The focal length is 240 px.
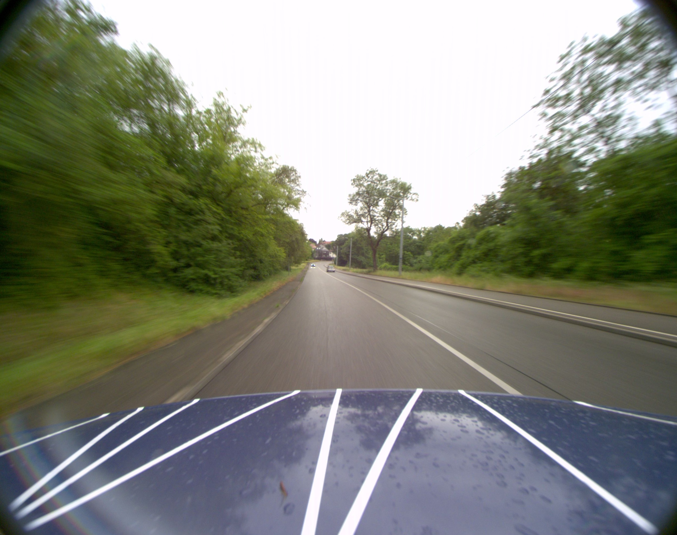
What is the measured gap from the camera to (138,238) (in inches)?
369

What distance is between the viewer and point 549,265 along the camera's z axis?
1272cm

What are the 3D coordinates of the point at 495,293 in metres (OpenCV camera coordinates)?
(7.83, 1.15, 11.95)

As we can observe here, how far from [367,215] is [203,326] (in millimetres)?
36540

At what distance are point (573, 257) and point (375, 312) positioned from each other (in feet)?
36.4

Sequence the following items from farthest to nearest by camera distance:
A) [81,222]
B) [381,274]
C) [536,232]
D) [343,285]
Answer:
[381,274] > [343,285] > [536,232] > [81,222]

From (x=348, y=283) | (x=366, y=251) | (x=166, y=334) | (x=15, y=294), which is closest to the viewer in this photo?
(x=166, y=334)

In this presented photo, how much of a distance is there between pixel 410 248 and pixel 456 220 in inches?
761

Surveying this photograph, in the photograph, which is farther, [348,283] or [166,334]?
[348,283]

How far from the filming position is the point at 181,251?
31.7 ft

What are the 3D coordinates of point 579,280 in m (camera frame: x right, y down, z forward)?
(10.96, 0.45, 10.87)

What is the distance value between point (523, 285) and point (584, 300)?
3071 millimetres

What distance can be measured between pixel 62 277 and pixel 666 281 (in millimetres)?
18718

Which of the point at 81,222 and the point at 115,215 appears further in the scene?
the point at 81,222

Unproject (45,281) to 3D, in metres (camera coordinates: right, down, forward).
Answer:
(-6.63, 0.26, 5.35)

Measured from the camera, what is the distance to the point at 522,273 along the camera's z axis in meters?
13.4

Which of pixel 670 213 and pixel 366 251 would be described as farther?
pixel 366 251

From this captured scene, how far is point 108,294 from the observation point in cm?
708

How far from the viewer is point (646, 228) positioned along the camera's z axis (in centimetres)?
1005

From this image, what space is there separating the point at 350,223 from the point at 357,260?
2738 cm

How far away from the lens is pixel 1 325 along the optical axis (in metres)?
4.34

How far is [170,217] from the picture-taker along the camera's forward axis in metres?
9.82

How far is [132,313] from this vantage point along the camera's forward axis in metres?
6.47
